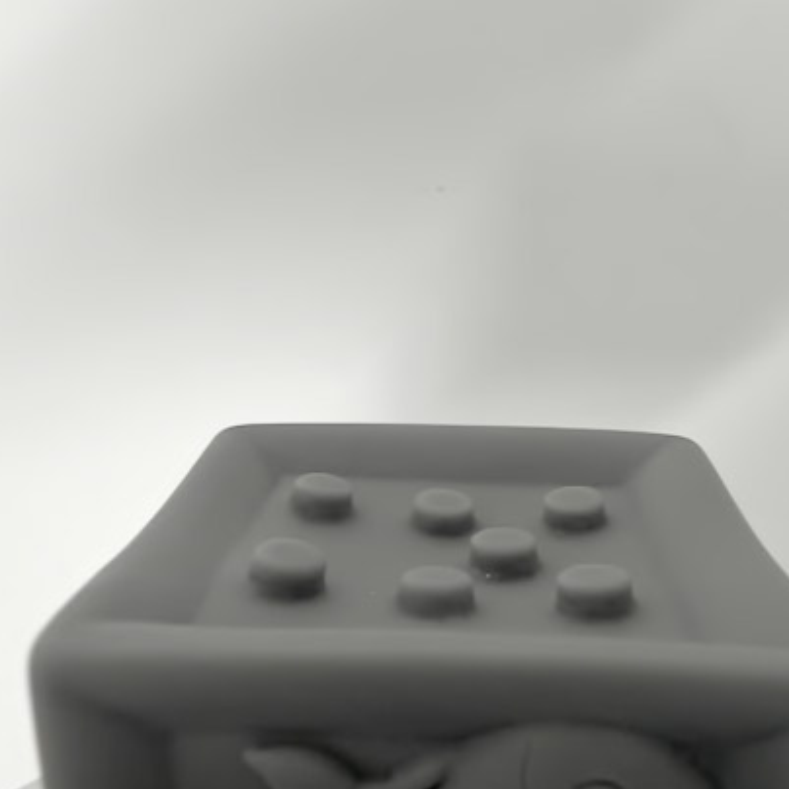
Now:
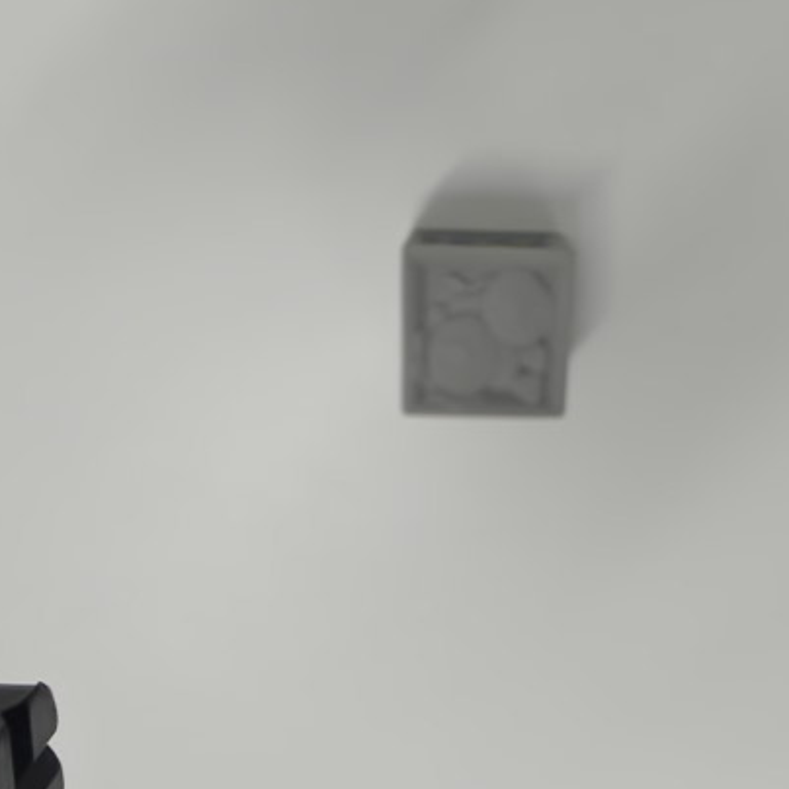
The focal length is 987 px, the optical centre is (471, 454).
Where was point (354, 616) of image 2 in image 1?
out of view
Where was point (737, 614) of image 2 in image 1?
out of view
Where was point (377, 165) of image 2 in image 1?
[228, 202]
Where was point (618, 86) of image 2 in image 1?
[672, 78]
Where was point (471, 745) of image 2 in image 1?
out of view
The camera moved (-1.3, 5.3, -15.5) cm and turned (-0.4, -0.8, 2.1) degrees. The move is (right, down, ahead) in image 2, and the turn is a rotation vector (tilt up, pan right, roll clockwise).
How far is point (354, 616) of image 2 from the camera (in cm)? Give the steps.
Match in image 1: out of view, so can't triangulate
Depth ≈ 40.0 cm
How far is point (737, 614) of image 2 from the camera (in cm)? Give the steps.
Match in image 1: out of view, so can't triangulate
Depth ≈ 39.7 cm
